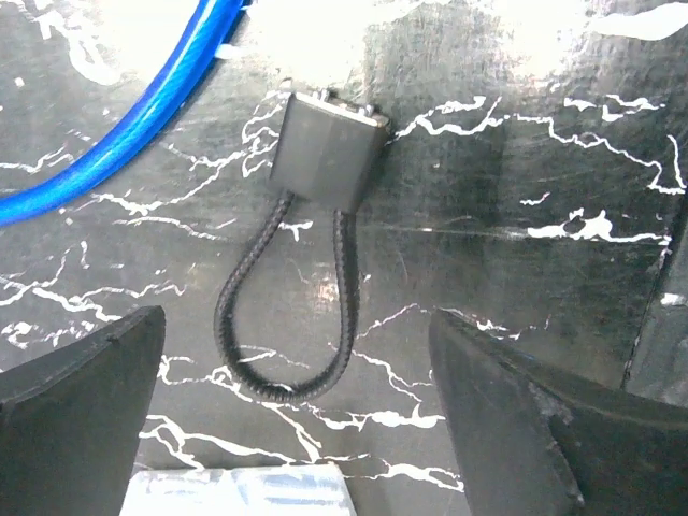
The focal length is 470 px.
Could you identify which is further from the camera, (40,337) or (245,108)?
(40,337)

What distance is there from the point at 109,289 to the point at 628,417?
0.683 feet

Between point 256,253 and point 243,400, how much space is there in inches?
3.37

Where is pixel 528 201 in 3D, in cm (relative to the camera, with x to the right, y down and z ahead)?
(6.4, -2.0, 16.8)

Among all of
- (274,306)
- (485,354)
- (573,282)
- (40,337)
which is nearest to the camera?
(485,354)

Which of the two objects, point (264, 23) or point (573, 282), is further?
point (573, 282)

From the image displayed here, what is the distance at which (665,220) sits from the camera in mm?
165

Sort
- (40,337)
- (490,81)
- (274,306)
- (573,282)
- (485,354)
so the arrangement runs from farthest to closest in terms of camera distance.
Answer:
(40,337) → (274,306) → (573,282) → (490,81) → (485,354)

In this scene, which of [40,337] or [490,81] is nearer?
[490,81]

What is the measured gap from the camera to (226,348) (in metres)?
0.214

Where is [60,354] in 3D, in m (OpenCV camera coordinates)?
(-0.062, 0.021, 0.095)

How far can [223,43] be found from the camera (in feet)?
0.522

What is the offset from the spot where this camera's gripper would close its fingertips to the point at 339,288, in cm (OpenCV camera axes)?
(1.4, -0.7, 4.3)

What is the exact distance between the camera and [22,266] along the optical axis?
213 mm

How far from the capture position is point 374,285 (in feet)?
0.623

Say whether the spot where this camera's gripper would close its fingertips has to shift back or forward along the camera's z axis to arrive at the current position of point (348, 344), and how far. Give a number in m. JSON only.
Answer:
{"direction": "forward", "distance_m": 0.048}

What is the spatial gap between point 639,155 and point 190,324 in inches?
7.32

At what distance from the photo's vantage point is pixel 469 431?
11.7 cm

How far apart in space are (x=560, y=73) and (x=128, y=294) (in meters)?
0.193

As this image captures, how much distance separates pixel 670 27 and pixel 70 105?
8.11 inches

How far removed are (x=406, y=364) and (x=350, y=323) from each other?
32mm

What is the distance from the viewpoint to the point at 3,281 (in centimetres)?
21.9

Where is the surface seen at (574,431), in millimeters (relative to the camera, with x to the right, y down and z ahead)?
(35, 27, 74)

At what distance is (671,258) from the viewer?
0.171 meters

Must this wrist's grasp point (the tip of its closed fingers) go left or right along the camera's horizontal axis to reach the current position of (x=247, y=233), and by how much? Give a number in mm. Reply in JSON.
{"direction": "left", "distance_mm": 24}

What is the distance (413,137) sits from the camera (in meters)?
0.164

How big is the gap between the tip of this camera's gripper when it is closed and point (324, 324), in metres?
0.054
